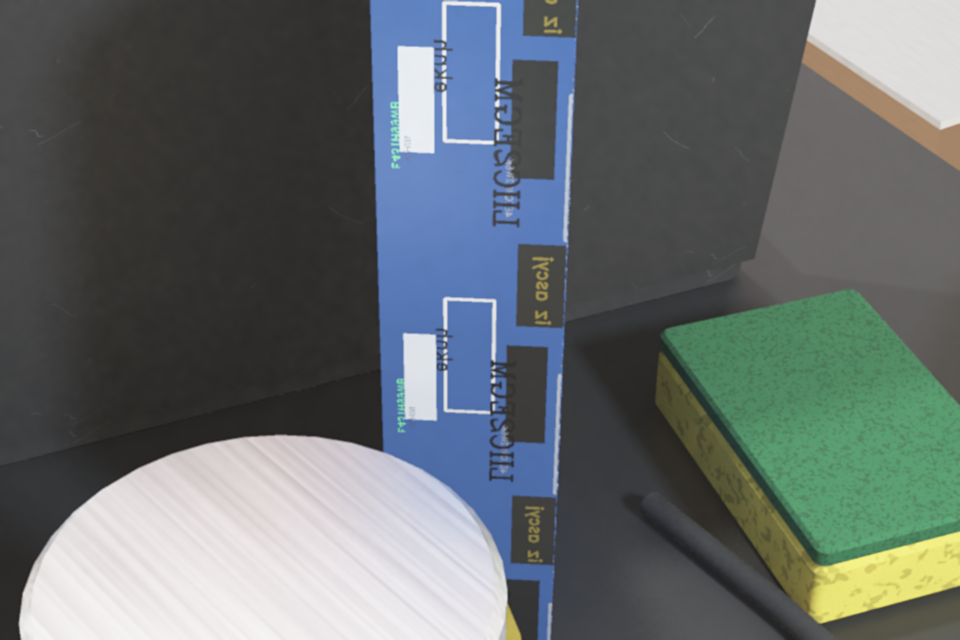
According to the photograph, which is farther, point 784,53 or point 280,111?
point 784,53

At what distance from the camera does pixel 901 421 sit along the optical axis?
18.91 inches

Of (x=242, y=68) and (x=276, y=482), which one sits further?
(x=242, y=68)

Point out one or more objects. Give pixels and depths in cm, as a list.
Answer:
- sponge (822,448): 47.2 cm

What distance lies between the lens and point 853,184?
2.028 ft

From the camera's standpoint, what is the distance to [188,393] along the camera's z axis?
0.510 metres

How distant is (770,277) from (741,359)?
0.265 ft

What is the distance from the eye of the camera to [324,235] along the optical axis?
49.0 centimetres

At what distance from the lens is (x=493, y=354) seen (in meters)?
0.373

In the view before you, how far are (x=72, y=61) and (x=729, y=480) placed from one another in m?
0.193

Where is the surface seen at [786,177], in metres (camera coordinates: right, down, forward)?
(0.100, -0.046, 0.621)

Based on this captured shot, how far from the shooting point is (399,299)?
1.203 feet

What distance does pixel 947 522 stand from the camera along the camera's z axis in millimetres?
451

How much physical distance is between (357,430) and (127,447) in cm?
6.2

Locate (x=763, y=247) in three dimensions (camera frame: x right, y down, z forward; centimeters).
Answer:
(8.7, -2.2, 58.8)

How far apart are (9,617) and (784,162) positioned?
29.9 centimetres

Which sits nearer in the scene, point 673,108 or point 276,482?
point 276,482

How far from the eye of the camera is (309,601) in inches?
12.15
